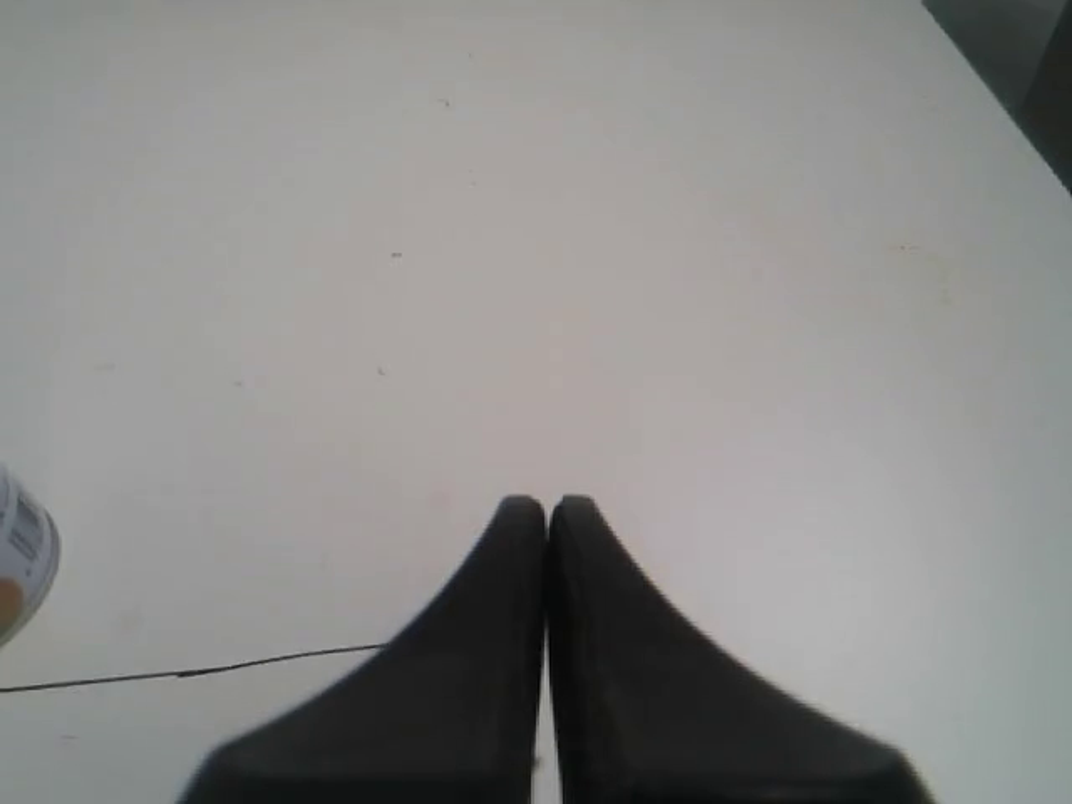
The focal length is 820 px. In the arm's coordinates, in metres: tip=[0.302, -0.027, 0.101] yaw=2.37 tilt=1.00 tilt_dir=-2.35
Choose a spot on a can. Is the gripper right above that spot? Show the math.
Can: at (27, 528)
Spot straight below the gripper: (526, 779)
Error right in the picture ≈ -0.143 m
Error up in the picture ≈ 0.061 m
Picture right, in the arm's axes = (cos(yaw), sin(yaw)) = (cos(2.37), sin(2.37)) = (-0.717, 0.697)
Picture up, in the arm's axes = (-sin(yaw), cos(yaw)) = (-0.697, -0.717)
Move = error right · picture right + error up · picture up = -0.143 · (-0.717, 0.697) + 0.061 · (-0.697, -0.717) = (0.060, -0.143) m
New position = tip + move = (0.302, -0.027) + (0.060, -0.143) = (0.362, -0.170) m
Distance to move = √(0.060² + (-0.143)²) = 0.155 m
Lined up (within 0.02 m)? 0.155 ≥ 0.02, so no
